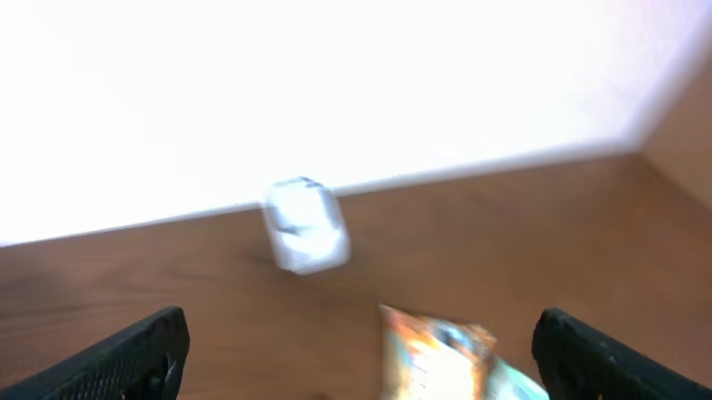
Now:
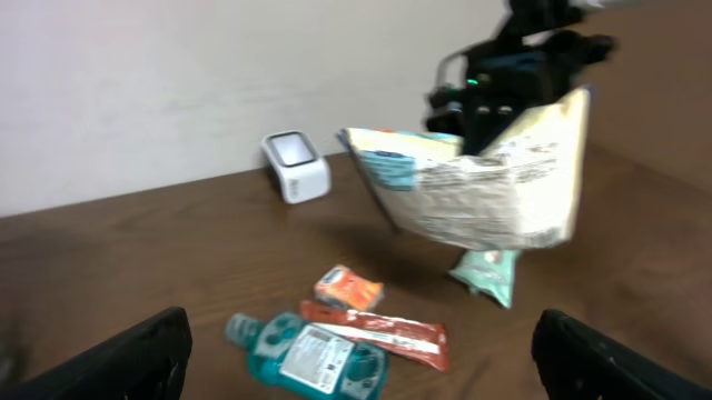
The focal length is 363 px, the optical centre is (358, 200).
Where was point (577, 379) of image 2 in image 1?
on the gripper
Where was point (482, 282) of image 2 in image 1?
out of view
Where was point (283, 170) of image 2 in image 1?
[280, 240]
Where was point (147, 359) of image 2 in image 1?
on the gripper
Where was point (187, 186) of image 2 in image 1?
[181, 224]
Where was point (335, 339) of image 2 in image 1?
out of view
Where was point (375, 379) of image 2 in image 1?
out of view
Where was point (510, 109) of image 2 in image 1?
out of view
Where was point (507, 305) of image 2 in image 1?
out of view
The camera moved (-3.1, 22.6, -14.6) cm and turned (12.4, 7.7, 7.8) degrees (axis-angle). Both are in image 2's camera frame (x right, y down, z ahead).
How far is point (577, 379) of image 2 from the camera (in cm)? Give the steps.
Match in image 1: it moves with the camera, so can't triangulate
Depth: about 7.7 cm
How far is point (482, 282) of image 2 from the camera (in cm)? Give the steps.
Match in image 1: out of view, so can't triangulate
Depth: about 47.5 cm
